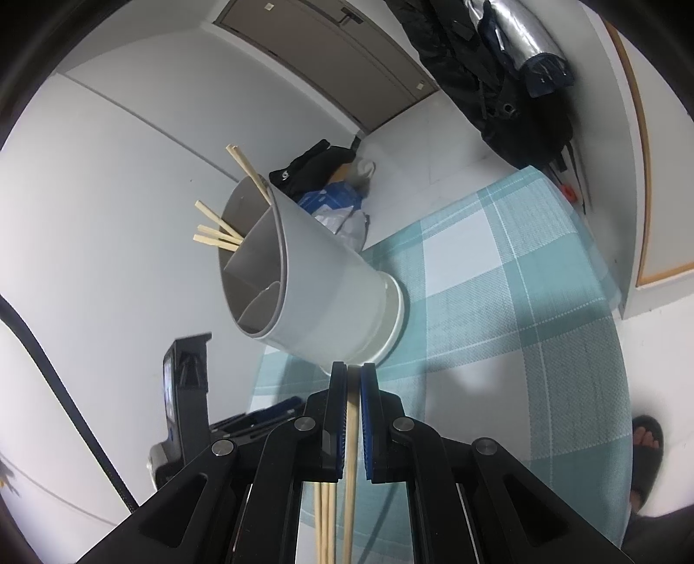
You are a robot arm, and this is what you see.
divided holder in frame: True.
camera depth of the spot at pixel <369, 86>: 1.806 m.
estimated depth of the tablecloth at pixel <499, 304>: 0.173 m.
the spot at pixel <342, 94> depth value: 1.919 m.
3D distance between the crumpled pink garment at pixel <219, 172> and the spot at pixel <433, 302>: No crumpled pink garment in this image.
